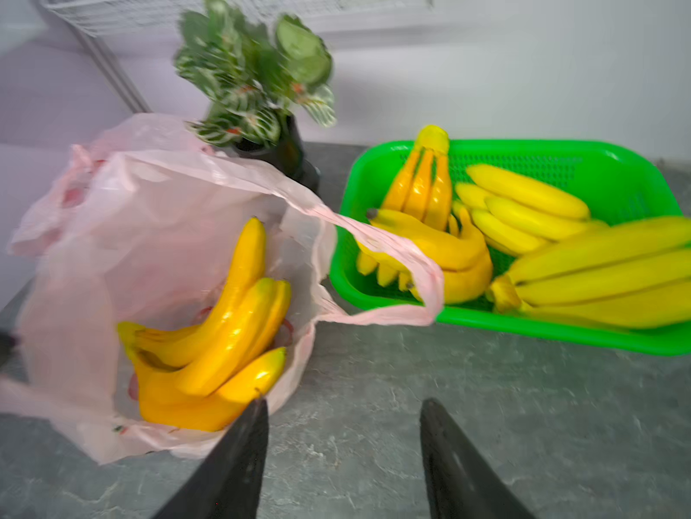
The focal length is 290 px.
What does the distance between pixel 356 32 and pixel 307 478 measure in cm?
60.3

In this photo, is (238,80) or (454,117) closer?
(238,80)

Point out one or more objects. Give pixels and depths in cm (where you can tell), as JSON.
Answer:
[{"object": "green basket", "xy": [552, 150], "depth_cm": 39.8}, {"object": "plastic bag", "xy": [104, 251]}]

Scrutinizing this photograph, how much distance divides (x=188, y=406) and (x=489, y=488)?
318 mm

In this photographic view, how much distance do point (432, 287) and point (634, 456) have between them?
0.991 ft

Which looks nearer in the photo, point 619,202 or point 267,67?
point 267,67

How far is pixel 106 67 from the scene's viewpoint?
660 millimetres

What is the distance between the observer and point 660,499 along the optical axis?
0.915 ft

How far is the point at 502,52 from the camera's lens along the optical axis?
436 mm

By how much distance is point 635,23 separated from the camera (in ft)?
1.205

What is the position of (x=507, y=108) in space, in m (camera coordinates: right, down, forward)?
(0.277, -0.240, 0.495)

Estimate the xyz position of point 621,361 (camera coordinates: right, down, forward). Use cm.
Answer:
(31.7, 10.9, 34.0)

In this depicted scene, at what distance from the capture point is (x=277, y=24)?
0.269m

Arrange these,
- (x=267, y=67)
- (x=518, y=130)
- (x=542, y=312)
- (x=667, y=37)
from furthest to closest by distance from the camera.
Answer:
(x=518, y=130) → (x=667, y=37) → (x=542, y=312) → (x=267, y=67)

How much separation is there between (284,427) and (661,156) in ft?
2.278

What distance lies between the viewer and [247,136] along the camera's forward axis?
0.936 feet

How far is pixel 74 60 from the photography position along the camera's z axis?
61.9cm

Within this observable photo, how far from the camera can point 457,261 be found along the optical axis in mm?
332
